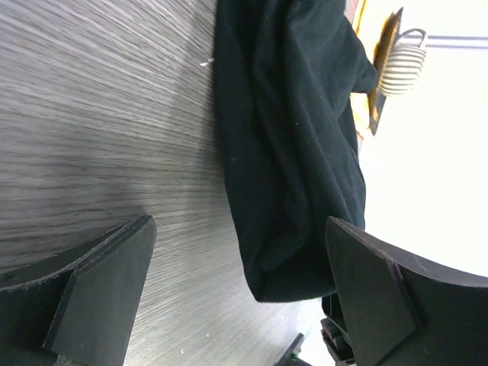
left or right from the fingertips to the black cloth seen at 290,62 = right
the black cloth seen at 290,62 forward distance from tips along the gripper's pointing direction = 66 millimetres
